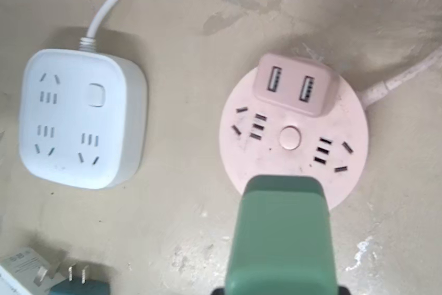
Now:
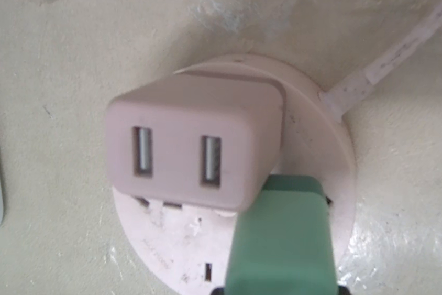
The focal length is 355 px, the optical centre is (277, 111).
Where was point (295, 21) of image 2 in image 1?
[354, 64]
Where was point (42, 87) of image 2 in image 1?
[187, 85]
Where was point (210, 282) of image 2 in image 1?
hidden
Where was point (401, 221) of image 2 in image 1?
[410, 201]
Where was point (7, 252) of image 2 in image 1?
[130, 196]
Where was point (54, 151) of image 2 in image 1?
[184, 128]
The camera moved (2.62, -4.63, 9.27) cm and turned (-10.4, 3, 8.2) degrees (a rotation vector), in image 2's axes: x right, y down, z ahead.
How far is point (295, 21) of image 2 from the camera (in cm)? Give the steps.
Same point in image 1: (354, 64)
Lens distortion: small, but non-square pixels can throw off triangulation
Depth ≈ 14.9 cm
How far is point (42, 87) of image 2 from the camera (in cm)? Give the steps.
Same point in image 1: (187, 85)
Lens distortion: small
Corrected for the turn = (187, 85) rotated by (10.4, -3, -8.2) degrees = (157, 33)
Shift in x = 157 − 42 = 115 px
Pixels from centre = 157 − 277 = -120 px
Depth = (focal length × move right − pixels from centre × move ahead) / shift = (355 × 2.62 − (-120) × 9.27) / 115 = (930.1 − (-1112.4)) / 115 = 2042.5 / 115 = 17.8 cm
